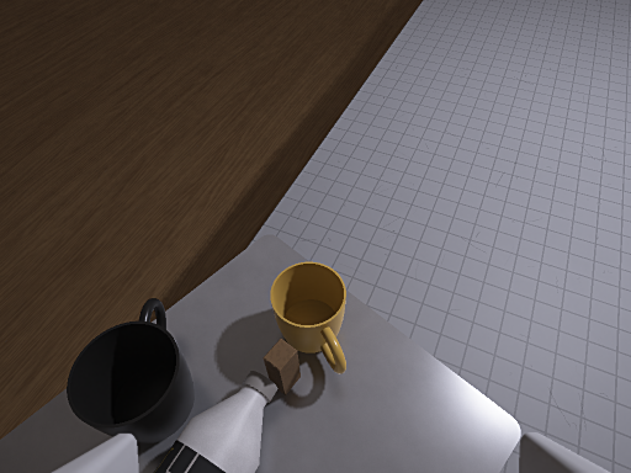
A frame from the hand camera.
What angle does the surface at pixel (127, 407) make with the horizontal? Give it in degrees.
0 deg
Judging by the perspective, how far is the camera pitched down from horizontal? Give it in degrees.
51 deg
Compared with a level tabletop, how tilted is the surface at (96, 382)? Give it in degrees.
86 deg
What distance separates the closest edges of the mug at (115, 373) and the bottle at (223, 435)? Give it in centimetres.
1.5cm
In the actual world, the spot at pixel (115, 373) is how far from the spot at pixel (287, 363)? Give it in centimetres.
17.2cm
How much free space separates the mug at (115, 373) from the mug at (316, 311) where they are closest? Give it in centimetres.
8.9cm
